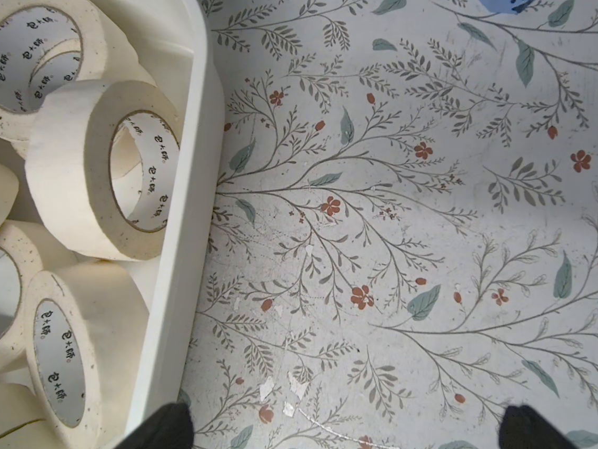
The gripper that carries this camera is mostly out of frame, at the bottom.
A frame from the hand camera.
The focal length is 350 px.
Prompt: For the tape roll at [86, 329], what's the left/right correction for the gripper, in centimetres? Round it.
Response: 15 centimetres left to line up with the tape roll at [86, 329].

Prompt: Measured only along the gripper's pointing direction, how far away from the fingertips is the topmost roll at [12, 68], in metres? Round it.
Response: It's 0.23 metres.

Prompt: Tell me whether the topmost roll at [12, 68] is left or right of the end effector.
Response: Left!

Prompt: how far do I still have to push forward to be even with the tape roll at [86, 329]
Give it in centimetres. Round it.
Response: Estimated 9 centimetres.

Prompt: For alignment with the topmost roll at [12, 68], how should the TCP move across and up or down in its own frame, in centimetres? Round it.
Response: To line the gripper up with the topmost roll at [12, 68] in its own frame, it should move 26 centimetres left and 6 centimetres up.

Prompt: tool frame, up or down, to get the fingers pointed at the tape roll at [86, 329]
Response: In the end effector's frame, the vertical direction toward the tape roll at [86, 329] is down.

